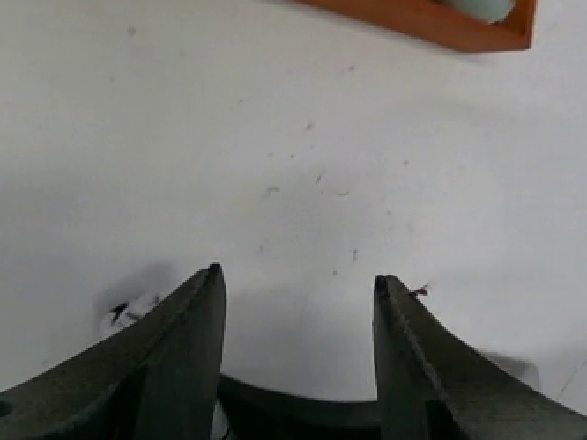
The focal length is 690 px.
### Which object lies further away from the lens, the point at column 25, row 256 or the point at column 540, row 351?
The point at column 540, row 351

### Tell me the distance from the camera to the point at column 334, row 173.
37.5 centimeters

### Give the 3D distance separating the point at column 508, row 382 and the point at column 41, row 131.
24.3 centimeters

### Depth of the point at column 147, row 9 from the viewer?
30.2 centimeters

### I want to know how far the point at column 219, row 296 is from the camera.
14.2 centimeters

### Depth to the point at column 41, row 131, please.
28.4 centimeters

### How much distance separates the camera from the point at column 508, row 382?
8.8 centimeters

### Measure the straight-line distance from the point at column 25, row 256 to the point at column 540, row 351.
38.1 centimeters

